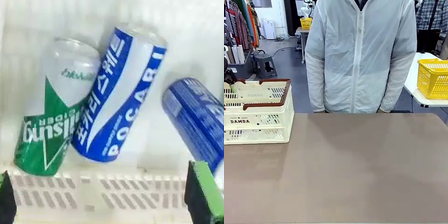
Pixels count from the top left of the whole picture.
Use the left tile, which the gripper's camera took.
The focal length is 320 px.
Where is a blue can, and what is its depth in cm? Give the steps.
Location: (117, 93)
Edge pixels: (89, 159), (146, 28)
Size in pixels = √((146 - 89)² + (159 - 28)²) = 143 px
Physical size ≈ 13.3 cm
Distance from the camera = focal length · physical size / size in pixels = 320 · 13.3 / 143 = 29.8 cm
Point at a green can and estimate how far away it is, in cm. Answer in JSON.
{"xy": [54, 112], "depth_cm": 30.5}
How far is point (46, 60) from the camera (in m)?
0.302
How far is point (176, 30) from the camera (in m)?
0.310
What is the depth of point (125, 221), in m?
0.304
